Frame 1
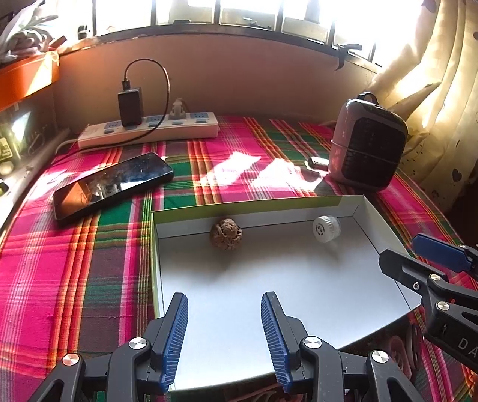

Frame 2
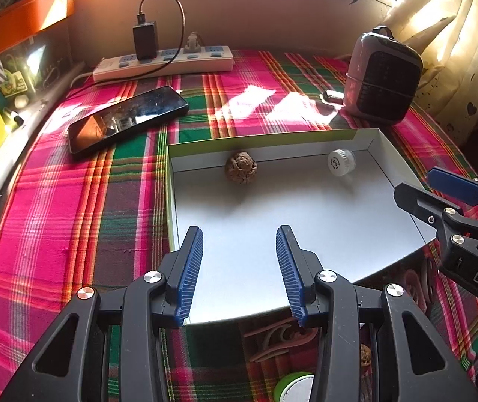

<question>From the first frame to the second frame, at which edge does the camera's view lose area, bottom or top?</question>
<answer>top</answer>
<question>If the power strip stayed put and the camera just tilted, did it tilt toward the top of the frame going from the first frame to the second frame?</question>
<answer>no</answer>
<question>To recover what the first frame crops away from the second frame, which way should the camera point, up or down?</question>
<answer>down</answer>
